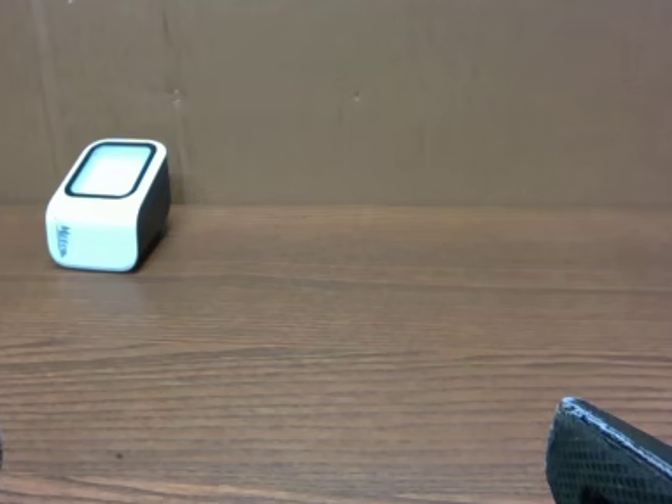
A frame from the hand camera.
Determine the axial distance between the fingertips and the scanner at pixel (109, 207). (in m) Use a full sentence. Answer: Measured along the approach axis, the fingertips are short of the scanner at pixel (109, 207) by 0.391 m.
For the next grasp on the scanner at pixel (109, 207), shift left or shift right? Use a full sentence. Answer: To line up with the scanner at pixel (109, 207), the gripper must shift left.
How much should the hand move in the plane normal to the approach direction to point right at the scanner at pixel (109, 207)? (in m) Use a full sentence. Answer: The sideways and vertical offset from the gripper's axis to the scanner at pixel (109, 207) is 0.145 m to the left and 0.128 m down.
